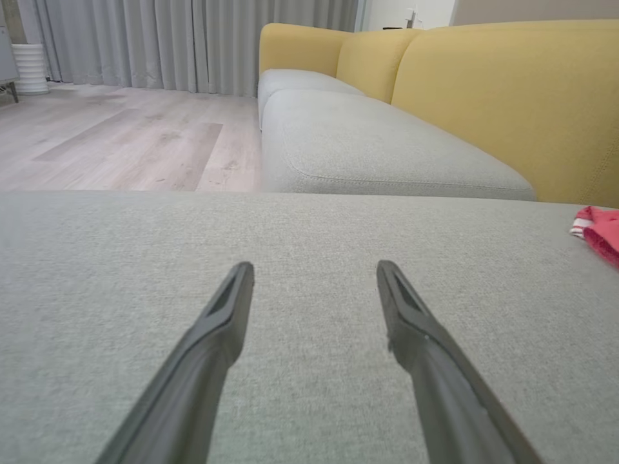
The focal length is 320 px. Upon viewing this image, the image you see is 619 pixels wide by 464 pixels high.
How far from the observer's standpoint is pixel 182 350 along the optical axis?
0.068 meters

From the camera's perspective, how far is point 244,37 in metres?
3.105

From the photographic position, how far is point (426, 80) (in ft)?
3.999

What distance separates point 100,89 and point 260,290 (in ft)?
11.552

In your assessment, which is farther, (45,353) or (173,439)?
(45,353)

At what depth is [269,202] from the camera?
13.73 inches

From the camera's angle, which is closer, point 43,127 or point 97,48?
point 43,127

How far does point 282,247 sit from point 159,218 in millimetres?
123

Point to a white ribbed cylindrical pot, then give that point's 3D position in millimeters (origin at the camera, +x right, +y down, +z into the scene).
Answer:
(31, 67), at (-2111, -1249, 2354)

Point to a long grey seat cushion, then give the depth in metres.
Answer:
(365, 148), 0.643 metres

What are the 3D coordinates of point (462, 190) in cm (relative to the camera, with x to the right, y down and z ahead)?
(29.5, -8.0, 60.6)

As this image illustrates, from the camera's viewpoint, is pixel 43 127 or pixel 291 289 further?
pixel 43 127

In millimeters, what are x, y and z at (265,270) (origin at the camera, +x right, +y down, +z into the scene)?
(-32, 28, 227)

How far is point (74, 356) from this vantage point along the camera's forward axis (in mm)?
155

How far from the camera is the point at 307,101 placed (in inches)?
42.74

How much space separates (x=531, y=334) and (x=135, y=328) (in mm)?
241

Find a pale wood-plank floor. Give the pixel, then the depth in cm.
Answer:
[95, 135], 170.8 cm

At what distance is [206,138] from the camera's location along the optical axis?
1850 mm

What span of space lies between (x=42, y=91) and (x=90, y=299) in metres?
3.243

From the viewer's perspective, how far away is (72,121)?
1.897 m
